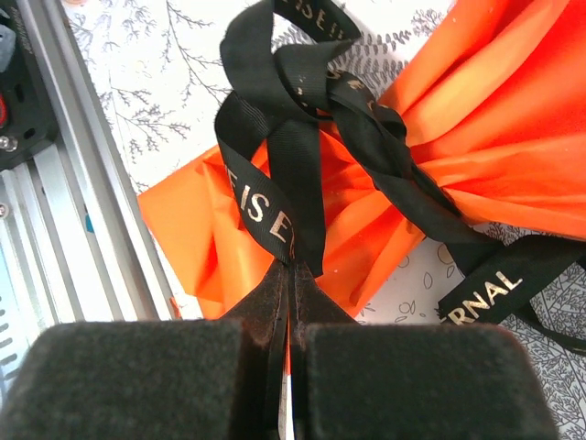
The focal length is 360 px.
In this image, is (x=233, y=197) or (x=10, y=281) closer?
(x=233, y=197)

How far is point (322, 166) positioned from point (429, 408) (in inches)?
5.06

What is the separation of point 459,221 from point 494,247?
0.083ft

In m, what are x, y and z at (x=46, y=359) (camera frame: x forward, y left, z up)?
(0.032, 0.022, -0.013)

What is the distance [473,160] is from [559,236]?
0.049 m

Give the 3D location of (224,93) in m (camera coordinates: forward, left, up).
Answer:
(0.239, 0.047, 0.083)

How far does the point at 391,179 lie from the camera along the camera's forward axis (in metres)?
0.138

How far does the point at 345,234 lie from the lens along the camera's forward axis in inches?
6.26

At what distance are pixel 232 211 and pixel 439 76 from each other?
0.115 metres

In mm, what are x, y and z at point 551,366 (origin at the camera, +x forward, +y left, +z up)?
(179, -129, -74)

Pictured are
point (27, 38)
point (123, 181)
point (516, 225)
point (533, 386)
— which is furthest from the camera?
point (27, 38)

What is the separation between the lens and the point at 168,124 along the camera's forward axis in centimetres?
24.7

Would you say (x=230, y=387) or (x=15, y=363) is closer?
(x=230, y=387)

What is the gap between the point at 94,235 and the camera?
0.844ft

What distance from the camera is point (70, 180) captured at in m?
0.266

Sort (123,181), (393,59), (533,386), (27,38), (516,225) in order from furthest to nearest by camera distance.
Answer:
(27,38)
(123,181)
(393,59)
(516,225)
(533,386)

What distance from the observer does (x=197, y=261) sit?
17.5 centimetres

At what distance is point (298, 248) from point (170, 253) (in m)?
0.076

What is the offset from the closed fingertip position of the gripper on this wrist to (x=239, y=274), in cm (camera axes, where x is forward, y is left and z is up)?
(0.7, 2.2, -0.5)

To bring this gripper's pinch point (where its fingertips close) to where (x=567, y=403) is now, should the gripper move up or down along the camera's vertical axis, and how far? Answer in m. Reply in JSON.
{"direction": "down", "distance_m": 0.072}

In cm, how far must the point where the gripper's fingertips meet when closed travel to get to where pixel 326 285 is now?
2.2

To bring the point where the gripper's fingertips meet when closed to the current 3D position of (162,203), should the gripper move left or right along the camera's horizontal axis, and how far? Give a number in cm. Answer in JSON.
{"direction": "left", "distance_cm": 6.8}

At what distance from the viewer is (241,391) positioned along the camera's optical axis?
3.8 centimetres

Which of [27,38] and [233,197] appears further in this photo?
[27,38]

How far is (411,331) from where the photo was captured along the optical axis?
0.112 ft

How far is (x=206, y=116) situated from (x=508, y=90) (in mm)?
175

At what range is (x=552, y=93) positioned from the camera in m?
0.150
